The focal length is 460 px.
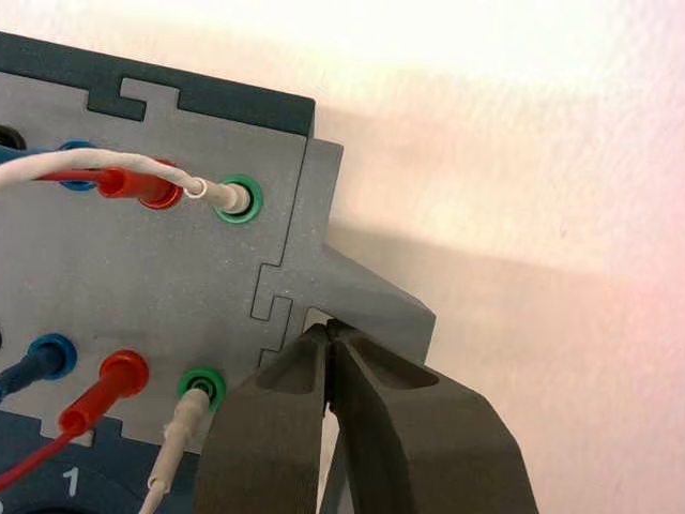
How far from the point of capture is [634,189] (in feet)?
0.613

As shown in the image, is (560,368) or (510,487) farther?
(560,368)

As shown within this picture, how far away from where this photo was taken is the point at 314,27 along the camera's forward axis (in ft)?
0.591

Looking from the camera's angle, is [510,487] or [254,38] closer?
[510,487]

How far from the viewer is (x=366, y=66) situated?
182 millimetres

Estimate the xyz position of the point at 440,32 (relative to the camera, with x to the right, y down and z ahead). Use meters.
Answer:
(0.038, -0.088, 0.182)

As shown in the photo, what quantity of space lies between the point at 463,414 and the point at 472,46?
152mm

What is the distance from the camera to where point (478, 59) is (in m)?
0.182

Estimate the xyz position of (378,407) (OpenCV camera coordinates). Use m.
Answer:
(0.006, 0.028, 0.084)

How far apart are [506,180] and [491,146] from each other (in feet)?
0.048

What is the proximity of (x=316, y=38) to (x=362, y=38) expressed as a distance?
0.018m

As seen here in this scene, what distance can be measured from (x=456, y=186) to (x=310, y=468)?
0.458 ft

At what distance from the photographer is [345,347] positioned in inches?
4.44

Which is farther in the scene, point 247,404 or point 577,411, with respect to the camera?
point 577,411

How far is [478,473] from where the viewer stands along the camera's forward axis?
0.236 ft

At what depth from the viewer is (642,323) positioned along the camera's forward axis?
0.193 metres

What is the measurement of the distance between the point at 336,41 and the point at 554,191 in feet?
0.341

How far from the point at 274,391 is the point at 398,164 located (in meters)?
0.122

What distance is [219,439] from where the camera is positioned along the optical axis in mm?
70

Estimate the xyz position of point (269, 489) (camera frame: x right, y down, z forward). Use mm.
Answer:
(-11, 36, 68)

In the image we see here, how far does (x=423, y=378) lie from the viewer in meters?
0.096
